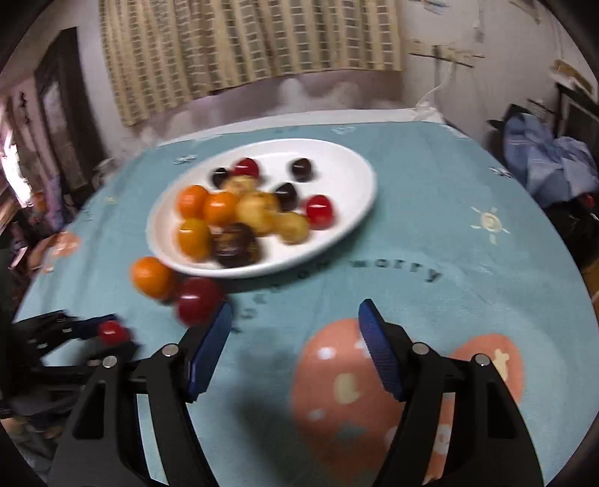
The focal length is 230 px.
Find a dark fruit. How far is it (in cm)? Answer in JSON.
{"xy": [300, 166], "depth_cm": 26.5}
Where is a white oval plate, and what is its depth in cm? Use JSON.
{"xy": [344, 176], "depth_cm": 25.5}
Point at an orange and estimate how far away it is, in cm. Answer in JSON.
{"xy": [152, 278], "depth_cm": 16.3}
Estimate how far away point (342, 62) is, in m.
0.643
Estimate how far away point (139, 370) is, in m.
0.061
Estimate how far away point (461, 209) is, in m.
0.186
